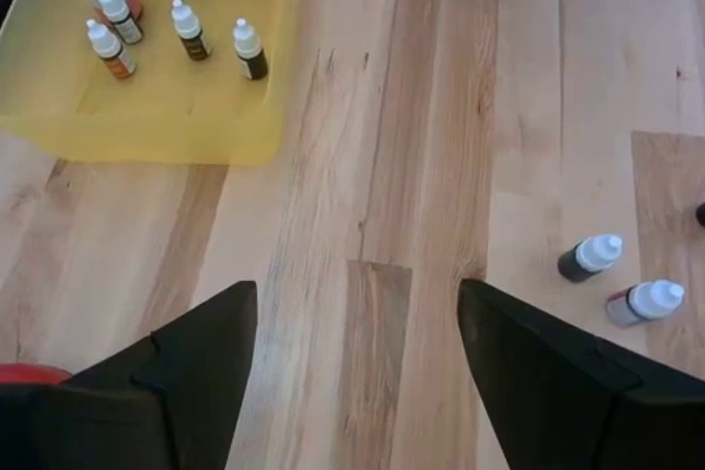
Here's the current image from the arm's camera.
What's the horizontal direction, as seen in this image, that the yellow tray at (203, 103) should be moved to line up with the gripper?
right

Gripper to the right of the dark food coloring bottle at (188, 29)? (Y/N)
Y

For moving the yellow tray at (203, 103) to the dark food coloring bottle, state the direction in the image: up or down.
up

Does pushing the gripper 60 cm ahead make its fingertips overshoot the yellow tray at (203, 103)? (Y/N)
Y

